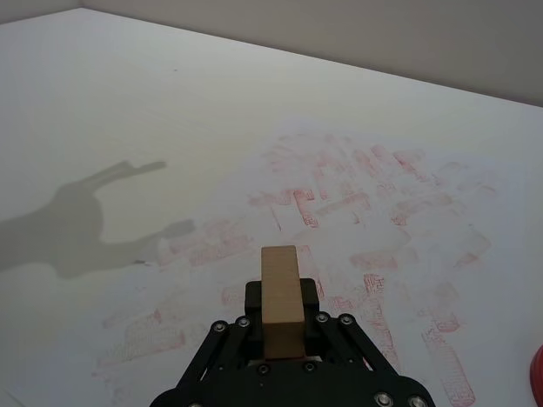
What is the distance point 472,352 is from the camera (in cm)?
16.3

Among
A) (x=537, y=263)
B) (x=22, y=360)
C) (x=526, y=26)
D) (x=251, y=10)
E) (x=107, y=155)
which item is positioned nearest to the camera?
(x=22, y=360)

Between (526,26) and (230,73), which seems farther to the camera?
(230,73)

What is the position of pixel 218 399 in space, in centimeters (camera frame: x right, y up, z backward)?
(-1.5, -5.7, -9.9)

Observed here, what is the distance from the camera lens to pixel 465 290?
0.188m

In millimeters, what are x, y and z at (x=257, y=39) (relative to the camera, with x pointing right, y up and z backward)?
(-21, 242, -503)

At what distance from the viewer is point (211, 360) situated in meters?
0.127

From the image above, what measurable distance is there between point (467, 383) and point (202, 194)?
191 mm

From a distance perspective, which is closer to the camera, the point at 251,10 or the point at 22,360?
the point at 22,360

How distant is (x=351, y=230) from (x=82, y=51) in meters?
0.506

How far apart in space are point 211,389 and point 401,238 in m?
0.156

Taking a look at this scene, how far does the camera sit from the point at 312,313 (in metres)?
0.150

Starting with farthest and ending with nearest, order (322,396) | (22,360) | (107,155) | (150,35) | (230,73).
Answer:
(150,35)
(230,73)
(107,155)
(22,360)
(322,396)

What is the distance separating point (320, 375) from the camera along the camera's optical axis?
106mm

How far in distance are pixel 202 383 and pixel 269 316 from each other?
0.048 m

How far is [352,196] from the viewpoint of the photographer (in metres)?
0.247

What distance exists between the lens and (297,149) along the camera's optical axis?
11.58 inches

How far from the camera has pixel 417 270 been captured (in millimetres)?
198

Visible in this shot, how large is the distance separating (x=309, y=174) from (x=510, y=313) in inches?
6.05

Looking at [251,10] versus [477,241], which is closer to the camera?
[477,241]

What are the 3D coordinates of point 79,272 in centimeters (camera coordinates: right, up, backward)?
(-11.2, -4.0, -19.9)

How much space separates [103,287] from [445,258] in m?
0.199

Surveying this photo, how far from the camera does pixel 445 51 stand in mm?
370
